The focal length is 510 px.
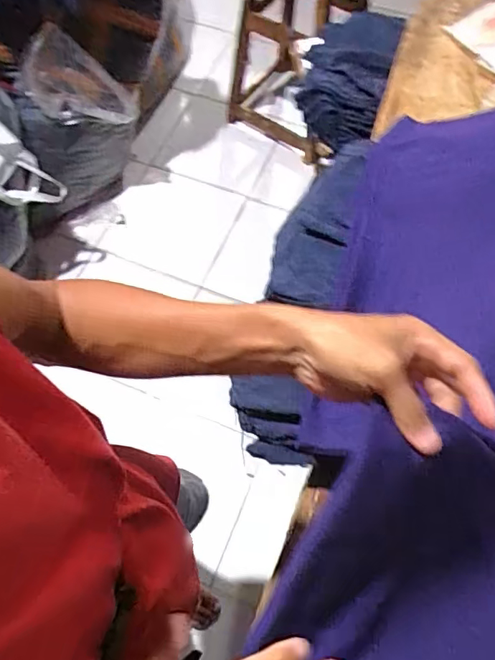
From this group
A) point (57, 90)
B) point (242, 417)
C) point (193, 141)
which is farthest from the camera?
point (193, 141)

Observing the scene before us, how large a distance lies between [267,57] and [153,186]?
0.654m

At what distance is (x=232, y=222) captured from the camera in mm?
1987

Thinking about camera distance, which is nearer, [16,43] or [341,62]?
[341,62]

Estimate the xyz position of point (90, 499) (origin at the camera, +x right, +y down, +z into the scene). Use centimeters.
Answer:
(-11.2, 12.1, 36.1)

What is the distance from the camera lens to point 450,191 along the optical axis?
625 mm

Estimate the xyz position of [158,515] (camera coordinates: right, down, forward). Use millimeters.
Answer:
(-92, 192, 525)

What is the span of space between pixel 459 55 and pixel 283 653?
862mm

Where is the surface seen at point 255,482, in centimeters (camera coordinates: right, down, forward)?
(2.4, 43.5, 145.1)

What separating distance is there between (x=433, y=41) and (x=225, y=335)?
0.716 meters

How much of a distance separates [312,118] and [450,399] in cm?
87.7

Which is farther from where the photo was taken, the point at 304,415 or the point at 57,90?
the point at 57,90

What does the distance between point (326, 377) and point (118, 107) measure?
153.3 centimetres

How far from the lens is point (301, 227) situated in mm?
693

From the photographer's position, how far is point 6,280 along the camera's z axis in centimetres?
38.4

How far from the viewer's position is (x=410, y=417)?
323mm

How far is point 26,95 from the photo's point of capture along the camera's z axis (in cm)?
160.1

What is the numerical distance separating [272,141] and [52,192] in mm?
937

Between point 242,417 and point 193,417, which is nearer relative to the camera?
point 242,417

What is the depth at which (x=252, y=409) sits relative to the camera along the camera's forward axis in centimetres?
64.2

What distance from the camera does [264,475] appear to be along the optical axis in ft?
4.774

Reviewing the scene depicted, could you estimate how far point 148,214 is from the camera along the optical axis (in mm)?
2021

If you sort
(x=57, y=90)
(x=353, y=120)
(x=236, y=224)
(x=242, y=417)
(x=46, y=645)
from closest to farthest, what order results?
(x=46, y=645) < (x=242, y=417) < (x=353, y=120) < (x=57, y=90) < (x=236, y=224)
